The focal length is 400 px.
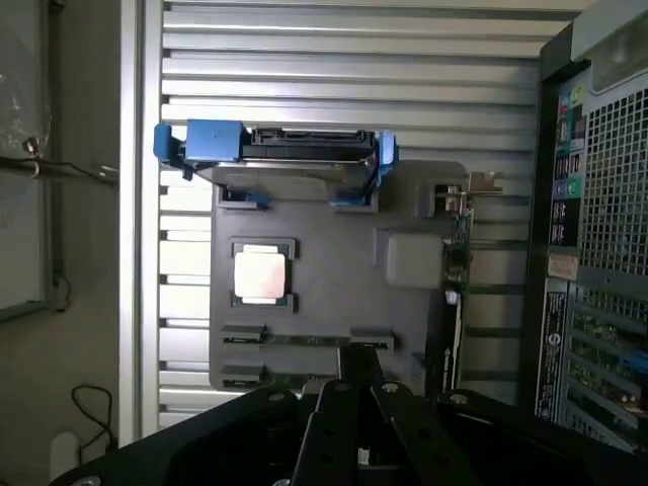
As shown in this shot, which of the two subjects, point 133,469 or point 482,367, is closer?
point 133,469

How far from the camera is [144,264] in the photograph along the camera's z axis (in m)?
0.362

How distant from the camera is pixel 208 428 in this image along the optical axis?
8.9 cm

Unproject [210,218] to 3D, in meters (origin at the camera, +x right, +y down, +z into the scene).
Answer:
(-0.101, -0.027, 0.358)

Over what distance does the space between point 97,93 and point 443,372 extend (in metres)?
1.312

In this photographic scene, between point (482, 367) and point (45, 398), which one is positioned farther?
point (45, 398)

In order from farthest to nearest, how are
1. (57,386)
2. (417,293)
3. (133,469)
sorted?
(57,386), (417,293), (133,469)

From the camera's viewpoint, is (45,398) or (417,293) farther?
(45,398)

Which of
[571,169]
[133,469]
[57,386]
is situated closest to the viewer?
[133,469]

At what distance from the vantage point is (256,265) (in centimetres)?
33.6

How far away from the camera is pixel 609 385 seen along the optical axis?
0.909 feet

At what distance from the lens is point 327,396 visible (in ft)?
0.345

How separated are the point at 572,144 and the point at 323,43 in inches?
8.63

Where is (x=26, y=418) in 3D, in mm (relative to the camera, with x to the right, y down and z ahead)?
(-962, 555, 1280)

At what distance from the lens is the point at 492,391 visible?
358mm

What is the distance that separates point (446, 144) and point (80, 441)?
1474 millimetres

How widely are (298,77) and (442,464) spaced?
33.9 centimetres

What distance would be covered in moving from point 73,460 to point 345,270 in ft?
4.632

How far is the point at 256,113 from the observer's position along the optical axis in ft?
1.158

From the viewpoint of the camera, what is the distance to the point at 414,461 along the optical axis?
0.075 meters

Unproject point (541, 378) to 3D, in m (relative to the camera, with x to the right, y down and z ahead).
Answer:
(0.185, 0.111, 0.335)

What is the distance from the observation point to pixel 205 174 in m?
0.229

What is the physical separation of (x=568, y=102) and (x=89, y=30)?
1.368 m
